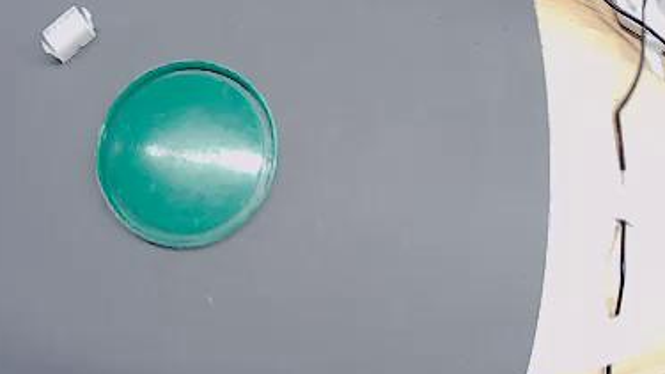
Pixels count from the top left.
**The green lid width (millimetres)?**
Looks like 87 mm.

